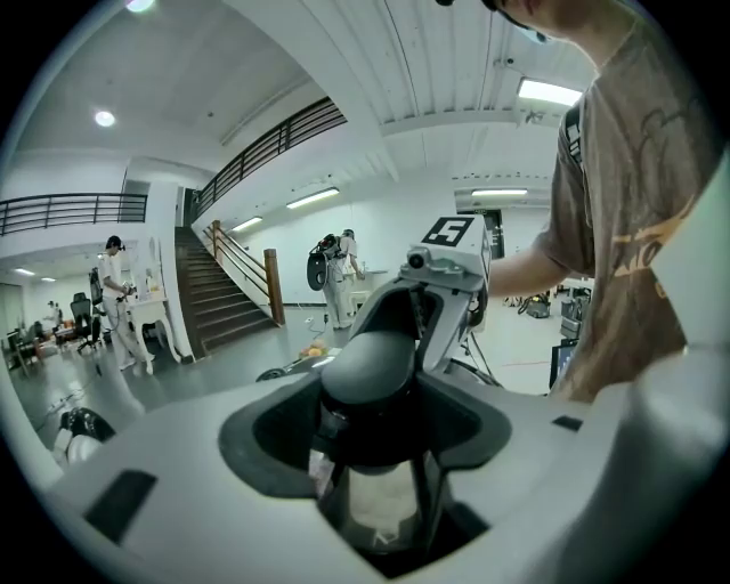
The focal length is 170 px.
more distant of pixel (329, 186) / pixel (335, 164): pixel (329, 186)
pixel (404, 135) camera distance: 1.6 metres
depth at pixel (285, 342): 2.0 metres
distance camera to pixel (371, 264): 3.3 metres
viewer distance to pixel (272, 340): 2.1 metres
